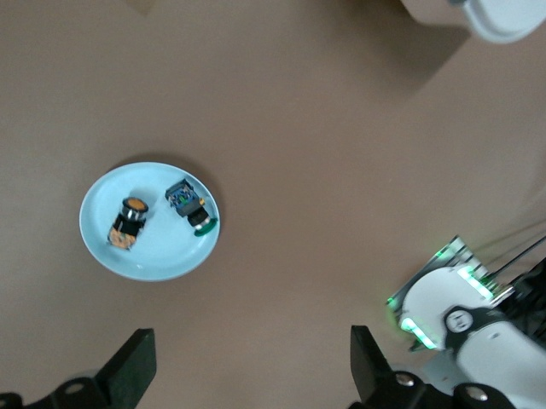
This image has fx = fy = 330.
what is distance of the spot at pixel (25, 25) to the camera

35.7cm

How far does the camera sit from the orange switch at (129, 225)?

44.7cm

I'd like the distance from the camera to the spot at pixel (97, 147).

42.5cm

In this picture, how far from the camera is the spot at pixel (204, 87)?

42.5cm

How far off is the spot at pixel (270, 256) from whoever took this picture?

55.9cm

